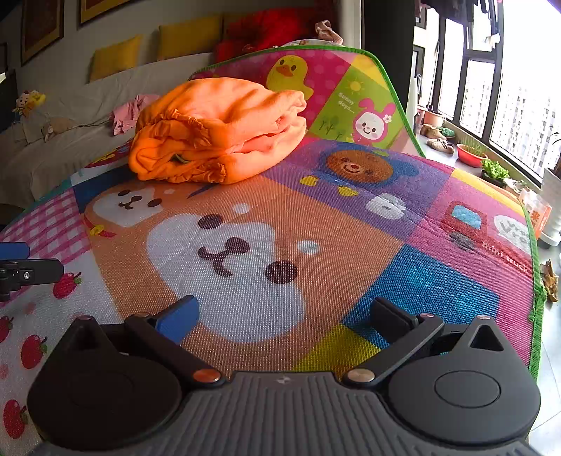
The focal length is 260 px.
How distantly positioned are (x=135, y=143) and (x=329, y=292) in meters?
0.247

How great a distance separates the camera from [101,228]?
0.210 m

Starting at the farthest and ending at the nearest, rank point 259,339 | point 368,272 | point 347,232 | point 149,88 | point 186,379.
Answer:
point 149,88 > point 347,232 > point 368,272 > point 259,339 > point 186,379

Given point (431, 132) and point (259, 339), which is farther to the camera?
point (431, 132)

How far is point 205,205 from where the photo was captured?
23.8 centimetres

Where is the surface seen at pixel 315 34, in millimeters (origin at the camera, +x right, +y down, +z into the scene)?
(119, -773, 766)

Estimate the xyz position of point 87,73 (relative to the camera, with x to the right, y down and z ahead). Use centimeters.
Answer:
(-131.6, -110.1, 110.9)

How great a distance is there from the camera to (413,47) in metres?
0.813

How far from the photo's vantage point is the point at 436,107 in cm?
265.0

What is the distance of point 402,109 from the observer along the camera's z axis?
0.525 metres

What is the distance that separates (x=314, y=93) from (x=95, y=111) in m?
1.384

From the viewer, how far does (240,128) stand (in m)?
0.240

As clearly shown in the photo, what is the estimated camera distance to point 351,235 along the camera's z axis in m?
0.202

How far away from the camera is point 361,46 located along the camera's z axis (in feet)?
2.519

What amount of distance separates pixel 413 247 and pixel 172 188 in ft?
0.806

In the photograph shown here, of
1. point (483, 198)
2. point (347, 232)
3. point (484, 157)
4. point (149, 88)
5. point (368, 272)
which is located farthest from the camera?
point (484, 157)

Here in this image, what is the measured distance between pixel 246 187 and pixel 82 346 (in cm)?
22.1

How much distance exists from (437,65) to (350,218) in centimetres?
370.0

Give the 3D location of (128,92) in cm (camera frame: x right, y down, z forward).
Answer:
(-84.0, -78.6, 106.6)

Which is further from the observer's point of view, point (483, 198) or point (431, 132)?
point (431, 132)

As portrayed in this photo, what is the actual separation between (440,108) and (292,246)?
11.705 ft

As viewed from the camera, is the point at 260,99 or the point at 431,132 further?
the point at 431,132

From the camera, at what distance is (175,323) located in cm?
10.1
